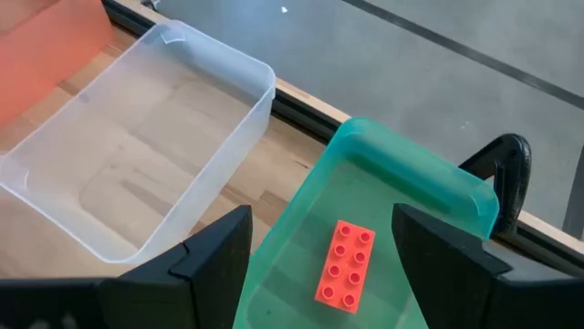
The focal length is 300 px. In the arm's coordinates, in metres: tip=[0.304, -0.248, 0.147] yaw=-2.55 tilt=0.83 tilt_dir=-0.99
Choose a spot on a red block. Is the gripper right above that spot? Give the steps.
Red block: at (345, 265)
Spot straight below the gripper: (307, 270)
Offset right in the picture ~ 0.028 m
Offset up in the picture ~ 0.000 m
Picture right, in the arm's axes = (cos(yaw), sin(yaw)) = (cos(-2.55), sin(-2.55)) = (-0.830, -0.558)
Picture up, in the arm's axes = (-sin(yaw), cos(yaw)) = (0.558, -0.830)
Move = offset right * picture right + offset up * picture up = 0.028 * (-0.830, -0.558) + 0.000 * (0.558, -0.830) = (-0.023, -0.016) m
Goal = tip + move = (0.304, -0.248) + (-0.023, -0.016) = (0.281, -0.264) m
Length of the move = sqrt((-0.023)**2 + (-0.016)**2) = 0.028 m
Lined up (within 0.02 m)? 0.028 >= 0.02, so no
